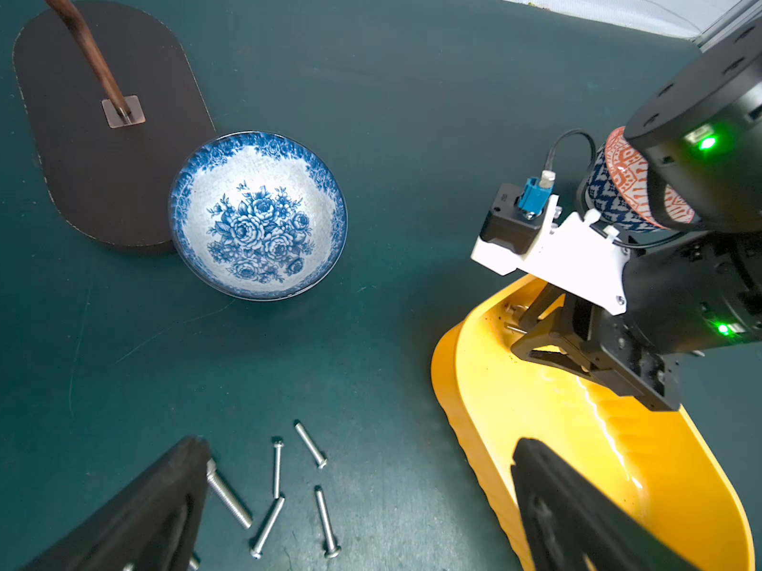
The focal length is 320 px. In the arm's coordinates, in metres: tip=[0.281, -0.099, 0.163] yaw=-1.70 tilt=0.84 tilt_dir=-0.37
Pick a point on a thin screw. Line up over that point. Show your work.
Thin screw: at (297, 425)
Where the gripper would land: (308, 422)
Error right in the picture ≈ -0.008 m
Error up in the picture ≈ -0.001 m
Picture right, in the arm's axes = (cos(yaw), sin(yaw)) = (cos(-1.70), sin(-1.70)) = (-0.129, -0.992)
Picture up, in the arm's axes = (-sin(yaw), cos(yaw)) = (0.992, -0.129)
Move = error right * picture right + error up * picture up = -0.008 * (-0.129, -0.992) + (-0.001) * (0.992, -0.129) = (0.000, 0.008) m
Target = tip + move = (0.281, -0.099) + (0.000, 0.008) = (0.281, -0.091) m
Length of the move = sqrt(0.000^2 + 0.008^2) = 0.008 m
Lined up before the move (within 0.02 m)? 0.008 < 0.02, so yes
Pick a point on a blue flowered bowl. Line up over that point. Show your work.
Blue flowered bowl: at (256, 199)
Where the gripper would land: (308, 422)
Error right in the picture ≈ -0.052 m
Error up in the picture ≈ 0.157 m
Picture right, in the arm's axes = (cos(yaw), sin(yaw)) = (cos(-1.70), sin(-1.70)) = (-0.129, -0.992)
Picture up, in the arm's axes = (-sin(yaw), cos(yaw)) = (0.992, -0.129)
Move = error right * picture right + error up * picture up = -0.052 * (-0.129, -0.992) + 0.157 * (0.992, -0.129) = (0.162, 0.031) m
Target = tip + move = (0.281, -0.099) + (0.162, 0.031) = (0.443, -0.068) m
Length of the move = sqrt(0.162^2 + 0.031^2) = 0.165 m
Lined up before the move (within 0.02 m)? 0.165 >= 0.02, so no
